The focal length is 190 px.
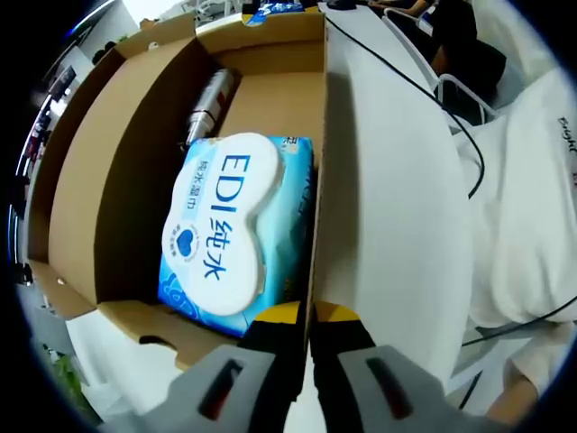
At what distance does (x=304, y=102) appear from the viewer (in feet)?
0.63

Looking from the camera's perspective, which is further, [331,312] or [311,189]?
[311,189]

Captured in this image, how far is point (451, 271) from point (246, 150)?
0.678ft

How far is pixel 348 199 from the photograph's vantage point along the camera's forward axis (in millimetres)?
159

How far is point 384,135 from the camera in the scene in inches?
6.60

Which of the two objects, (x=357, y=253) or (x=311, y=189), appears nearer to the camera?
(x=311, y=189)

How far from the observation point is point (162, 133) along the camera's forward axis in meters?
0.15

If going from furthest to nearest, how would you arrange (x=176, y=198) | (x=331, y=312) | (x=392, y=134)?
(x=392, y=134) > (x=176, y=198) > (x=331, y=312)

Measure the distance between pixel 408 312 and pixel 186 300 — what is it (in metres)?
0.18

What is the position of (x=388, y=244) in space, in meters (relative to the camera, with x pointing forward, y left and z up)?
(0.149, -0.076, -0.020)

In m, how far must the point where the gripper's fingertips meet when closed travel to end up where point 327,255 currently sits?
0.04

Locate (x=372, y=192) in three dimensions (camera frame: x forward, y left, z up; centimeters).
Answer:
(15.8, -6.5, 2.5)

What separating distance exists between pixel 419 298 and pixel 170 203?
0.869 ft

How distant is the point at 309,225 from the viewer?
0.13m

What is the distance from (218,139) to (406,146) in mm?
175

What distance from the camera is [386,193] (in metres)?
0.16

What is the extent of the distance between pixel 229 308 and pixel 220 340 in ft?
0.08

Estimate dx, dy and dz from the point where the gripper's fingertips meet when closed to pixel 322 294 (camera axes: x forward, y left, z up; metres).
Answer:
(0.022, -0.022, -0.009)

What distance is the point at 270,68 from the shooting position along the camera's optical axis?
19.3 cm

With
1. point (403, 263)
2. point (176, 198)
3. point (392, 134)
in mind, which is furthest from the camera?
point (392, 134)

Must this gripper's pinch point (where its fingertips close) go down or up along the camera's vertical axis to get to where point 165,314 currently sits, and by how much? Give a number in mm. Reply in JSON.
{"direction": "down", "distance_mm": 20}

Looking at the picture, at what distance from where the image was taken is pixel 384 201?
156 millimetres

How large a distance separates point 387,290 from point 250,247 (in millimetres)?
118

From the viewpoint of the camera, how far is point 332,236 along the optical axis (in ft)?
0.51

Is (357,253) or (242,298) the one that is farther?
(357,253)

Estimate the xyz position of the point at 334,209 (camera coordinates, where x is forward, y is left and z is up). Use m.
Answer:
(0.158, -0.029, 0.009)

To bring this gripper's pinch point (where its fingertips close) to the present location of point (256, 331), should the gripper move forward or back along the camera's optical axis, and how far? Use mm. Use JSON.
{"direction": "back", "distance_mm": 53}
